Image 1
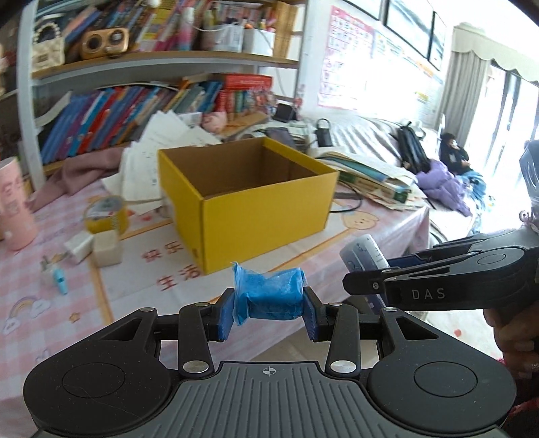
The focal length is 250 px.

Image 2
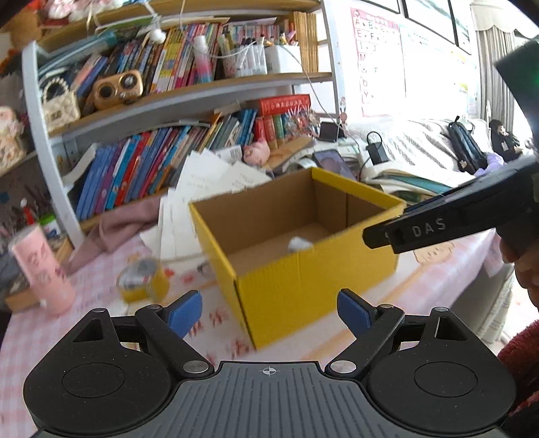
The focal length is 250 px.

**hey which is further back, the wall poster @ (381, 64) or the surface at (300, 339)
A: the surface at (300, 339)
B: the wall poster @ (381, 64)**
B: the wall poster @ (381, 64)

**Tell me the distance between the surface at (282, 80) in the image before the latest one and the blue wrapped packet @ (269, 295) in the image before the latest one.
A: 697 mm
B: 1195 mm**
B: 1195 mm

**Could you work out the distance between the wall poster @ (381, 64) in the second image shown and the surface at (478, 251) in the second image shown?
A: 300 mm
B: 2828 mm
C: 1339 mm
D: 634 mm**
C: 1339 mm

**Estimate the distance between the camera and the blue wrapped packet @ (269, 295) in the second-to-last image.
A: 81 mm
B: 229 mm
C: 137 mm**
C: 137 mm

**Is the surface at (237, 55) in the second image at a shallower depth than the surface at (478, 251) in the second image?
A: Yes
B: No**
B: No

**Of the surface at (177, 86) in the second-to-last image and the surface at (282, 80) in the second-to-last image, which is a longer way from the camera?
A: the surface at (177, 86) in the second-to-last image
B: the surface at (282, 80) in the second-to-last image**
B: the surface at (282, 80) in the second-to-last image

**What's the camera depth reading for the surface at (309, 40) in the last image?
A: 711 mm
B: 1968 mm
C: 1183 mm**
A: 711 mm

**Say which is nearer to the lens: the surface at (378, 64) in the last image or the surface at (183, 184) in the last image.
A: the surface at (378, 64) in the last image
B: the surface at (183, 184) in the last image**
B: the surface at (183, 184) in the last image

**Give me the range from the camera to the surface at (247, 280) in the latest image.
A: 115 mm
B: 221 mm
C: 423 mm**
B: 221 mm

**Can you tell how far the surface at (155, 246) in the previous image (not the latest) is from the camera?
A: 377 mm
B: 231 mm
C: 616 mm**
A: 377 mm

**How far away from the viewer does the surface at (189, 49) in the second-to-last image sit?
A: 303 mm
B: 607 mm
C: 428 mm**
B: 607 mm

